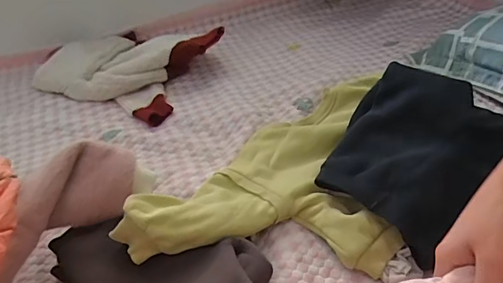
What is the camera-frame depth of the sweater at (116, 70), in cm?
101.3
